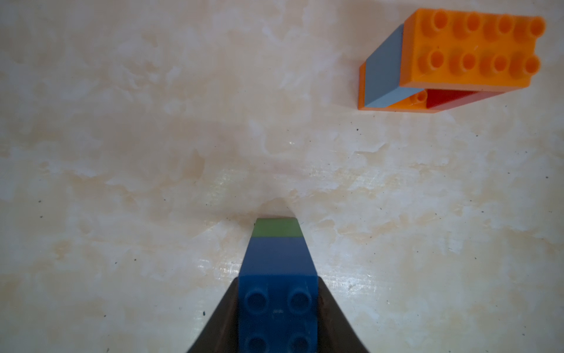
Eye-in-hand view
> Would you need to subtract from the dark blue lego brick at (384,92)'s x-coordinate to reach the centre's x?
yes
> Suppose the orange-topped block at (463,50) gets bumped rightward in the photo. Does that move it toward the centre?
no
